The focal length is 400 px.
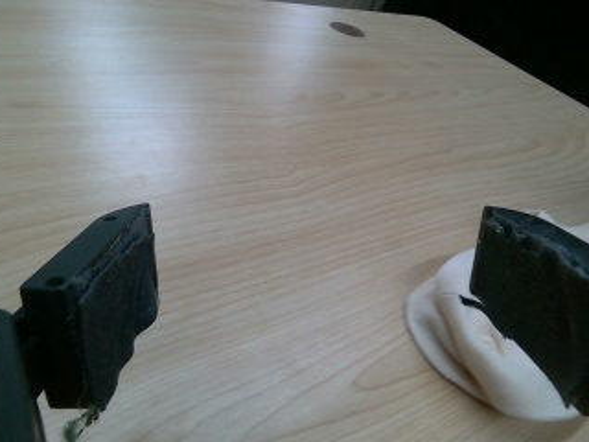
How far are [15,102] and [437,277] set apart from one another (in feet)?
0.85

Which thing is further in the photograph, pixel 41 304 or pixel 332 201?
pixel 332 201

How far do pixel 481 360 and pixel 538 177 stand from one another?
0.24m

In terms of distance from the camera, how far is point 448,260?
23.1 cm

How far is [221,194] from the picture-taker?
0.22 metres

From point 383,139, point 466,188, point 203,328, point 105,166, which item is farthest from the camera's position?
point 383,139

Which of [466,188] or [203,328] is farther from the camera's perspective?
[466,188]

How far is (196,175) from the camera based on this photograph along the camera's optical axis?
224 millimetres

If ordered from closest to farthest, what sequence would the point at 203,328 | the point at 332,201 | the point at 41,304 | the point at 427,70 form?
the point at 41,304
the point at 203,328
the point at 332,201
the point at 427,70

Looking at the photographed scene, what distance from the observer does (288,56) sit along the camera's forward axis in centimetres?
39.7

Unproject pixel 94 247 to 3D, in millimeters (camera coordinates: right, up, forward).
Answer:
(-37, -5, 71)

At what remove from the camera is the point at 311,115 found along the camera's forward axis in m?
0.32

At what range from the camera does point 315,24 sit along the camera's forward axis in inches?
19.86

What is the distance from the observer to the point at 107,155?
8.50 inches

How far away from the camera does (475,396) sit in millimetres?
170

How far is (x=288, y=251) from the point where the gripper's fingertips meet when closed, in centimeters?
8.9

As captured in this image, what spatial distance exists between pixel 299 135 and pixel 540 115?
13.60 inches

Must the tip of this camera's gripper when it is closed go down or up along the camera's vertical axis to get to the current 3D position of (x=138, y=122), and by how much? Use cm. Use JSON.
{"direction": "up", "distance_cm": 6.9}

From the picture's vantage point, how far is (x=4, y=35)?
0.28m

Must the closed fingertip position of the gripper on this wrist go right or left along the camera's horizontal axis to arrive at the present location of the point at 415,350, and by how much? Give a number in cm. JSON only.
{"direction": "right", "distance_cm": 4.8}

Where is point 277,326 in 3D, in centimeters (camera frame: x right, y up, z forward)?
(-0.8, -4.4, 16.7)

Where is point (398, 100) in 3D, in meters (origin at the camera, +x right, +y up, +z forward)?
(0.100, 0.117, 0.390)

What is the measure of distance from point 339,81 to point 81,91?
0.753 feet

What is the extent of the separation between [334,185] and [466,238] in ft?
0.29

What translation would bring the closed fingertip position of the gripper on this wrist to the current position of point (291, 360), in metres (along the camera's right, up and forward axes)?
(-0.006, -0.049, 0.045)

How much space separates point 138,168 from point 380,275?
0.464ft
